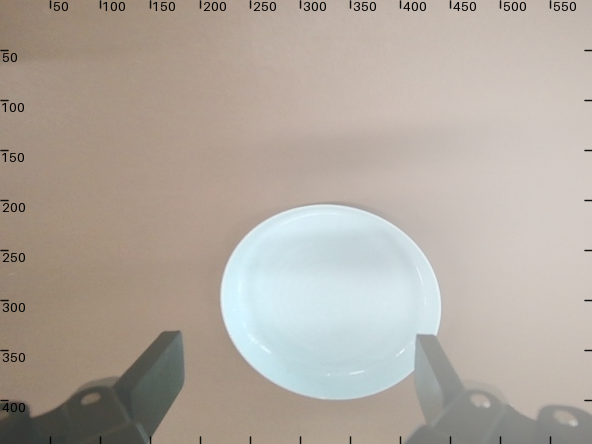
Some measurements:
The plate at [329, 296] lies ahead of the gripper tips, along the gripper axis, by 176 millimetres.
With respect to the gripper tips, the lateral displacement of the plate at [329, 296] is 13 millimetres right.
